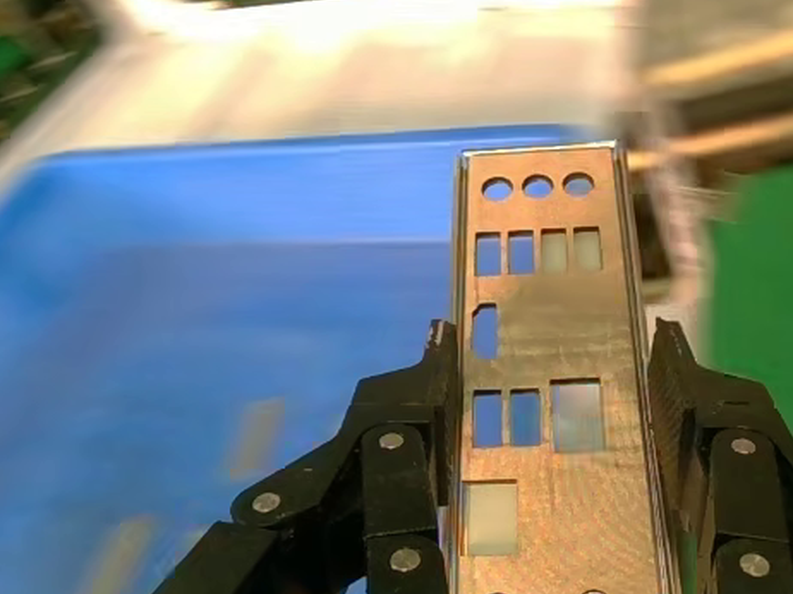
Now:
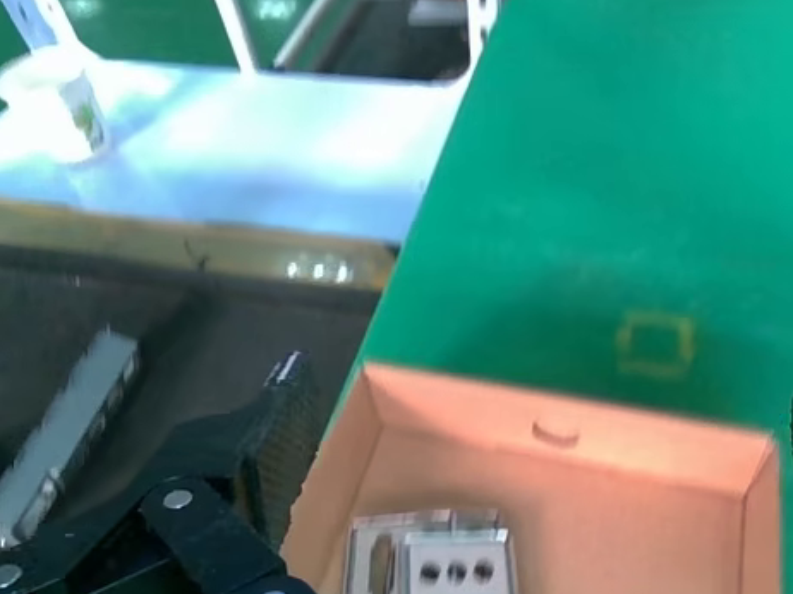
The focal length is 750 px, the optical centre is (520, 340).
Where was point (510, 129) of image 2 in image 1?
[748, 354]
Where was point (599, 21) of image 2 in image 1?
[790, 240]
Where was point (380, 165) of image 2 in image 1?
hidden
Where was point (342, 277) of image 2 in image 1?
hidden
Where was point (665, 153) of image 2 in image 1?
out of view
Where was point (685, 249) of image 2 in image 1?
out of view
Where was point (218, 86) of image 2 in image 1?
hidden
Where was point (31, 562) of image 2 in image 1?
on the gripper
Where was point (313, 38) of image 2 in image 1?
hidden
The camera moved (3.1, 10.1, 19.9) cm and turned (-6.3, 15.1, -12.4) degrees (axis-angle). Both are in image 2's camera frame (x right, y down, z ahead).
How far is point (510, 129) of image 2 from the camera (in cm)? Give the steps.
Match in image 1: (748, 354)
Lens distortion: small
Without the rotation = (748, 354) rotated by (6.3, -15.1, 12.4) degrees = (546, 299)
Parallax in y = 299 - 129 = 170 px
Pixels from centre = 299 - 340 = -41 px
Depth = (focal length * move down - pixels from centre * move ahead) / parallax = (750 * 10.1 - (-41) * 19.9) / 170 = (7575 - (-815.9)) / 170 = 8390.9 / 170 = 49.4 cm
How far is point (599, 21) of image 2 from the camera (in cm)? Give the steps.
Match in image 1: (790, 240)
Lens distortion: small
Without the rotation = (790, 240) rotated by (6.3, -15.1, 12.4) degrees = (608, 201)
Parallax in y = 201 - 21 = 180 px
Pixels from centre = 201 - 340 = -139 px
Depth = (focal length * move down - pixels from centre * move ahead) / parallax = (750 * 10.1 - (-139) * 19.9) / 180 = (7575 - (-2766.1)) / 180 = 10341.1 / 180 = 57.5 cm
